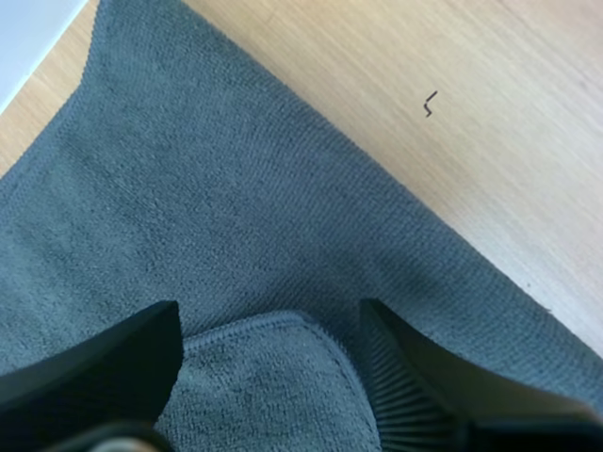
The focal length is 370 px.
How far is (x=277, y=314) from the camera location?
144 millimetres

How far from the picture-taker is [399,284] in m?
0.132

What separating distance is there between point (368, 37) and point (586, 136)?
0.275 feet

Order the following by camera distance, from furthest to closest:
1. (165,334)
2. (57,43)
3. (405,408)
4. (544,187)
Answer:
(57,43)
(544,187)
(165,334)
(405,408)

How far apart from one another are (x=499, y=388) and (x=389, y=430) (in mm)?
35

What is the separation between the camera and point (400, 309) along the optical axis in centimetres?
13.2

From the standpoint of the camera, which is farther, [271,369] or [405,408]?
[271,369]

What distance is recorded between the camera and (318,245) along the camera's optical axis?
141 millimetres

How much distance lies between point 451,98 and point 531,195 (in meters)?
0.044

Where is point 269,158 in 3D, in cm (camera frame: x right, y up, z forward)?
(-1.5, 2.6, 14.4)

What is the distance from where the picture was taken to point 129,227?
0.158 meters

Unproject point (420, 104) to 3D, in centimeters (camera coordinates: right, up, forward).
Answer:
(4.2, 4.4, 13.5)

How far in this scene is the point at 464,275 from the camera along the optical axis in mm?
125

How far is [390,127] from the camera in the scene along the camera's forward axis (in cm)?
13.8

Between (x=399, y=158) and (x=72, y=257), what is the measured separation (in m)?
0.150

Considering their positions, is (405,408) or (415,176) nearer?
(405,408)

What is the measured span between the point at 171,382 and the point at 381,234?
0.084 metres

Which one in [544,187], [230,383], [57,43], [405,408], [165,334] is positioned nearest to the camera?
[405,408]

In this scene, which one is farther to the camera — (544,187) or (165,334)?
(544,187)

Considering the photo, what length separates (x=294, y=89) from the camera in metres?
0.146

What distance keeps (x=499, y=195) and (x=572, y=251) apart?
0.030 meters

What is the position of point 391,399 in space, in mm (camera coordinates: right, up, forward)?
(19, -41, 84)

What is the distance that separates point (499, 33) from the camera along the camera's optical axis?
129mm
